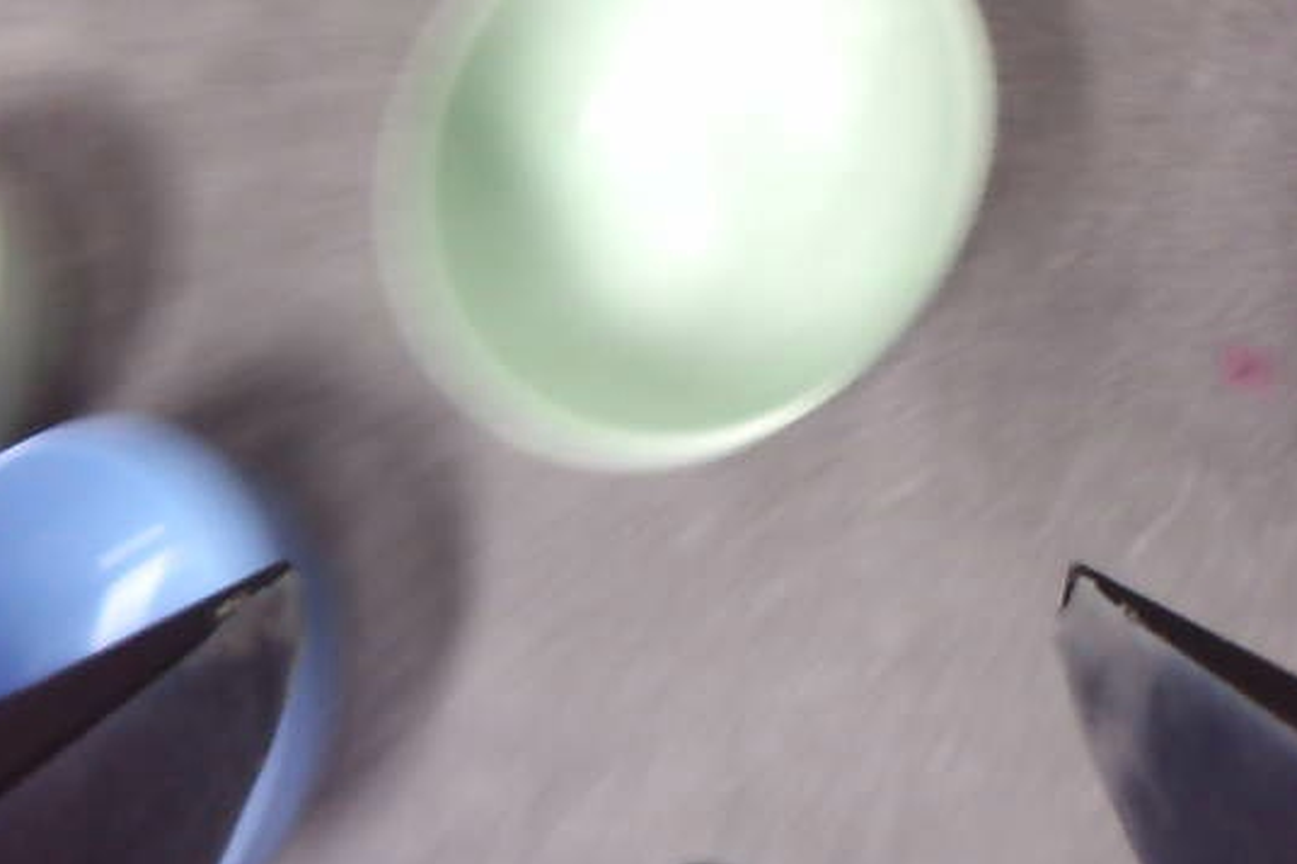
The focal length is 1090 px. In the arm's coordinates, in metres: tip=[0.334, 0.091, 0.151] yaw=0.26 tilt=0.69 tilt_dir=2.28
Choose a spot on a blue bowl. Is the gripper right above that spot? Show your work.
Blue bowl: pixel (90, 630)
Going straight down, the gripper lands at: (879, 621)
Gap right in the image: about -0.234 m
Gap up in the image: about -0.003 m
Image right, in the arm's axes = (cos(yaw), sin(yaw)) = (cos(0.26), sin(0.26)) = (0.966, 0.257)
Image up, in the arm's axes = (-sin(yaw), cos(yaw)) = (-0.257, 0.966)
Move = gap right * image right + gap up * image up = -0.234 * (0.966, 0.257) + (-0.003) * (-0.257, 0.966) = (-0.225, -0.063) m
New position = tip + move = (0.334, 0.091) + (-0.225, -0.063) = (0.109, 0.028) m
Distance to move = sqrt((-0.225)^2 + (-0.063)^2) = 0.234 m
Lined up (within 0.02 m)? 0.234 >= 0.02, so no
